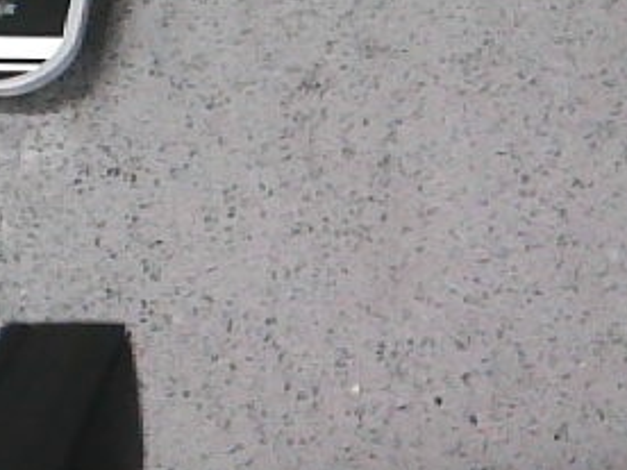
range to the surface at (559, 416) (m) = 0.299
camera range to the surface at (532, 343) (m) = 0.307
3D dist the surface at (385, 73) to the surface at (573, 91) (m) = 0.059
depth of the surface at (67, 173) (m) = 0.340
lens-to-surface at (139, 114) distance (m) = 0.346
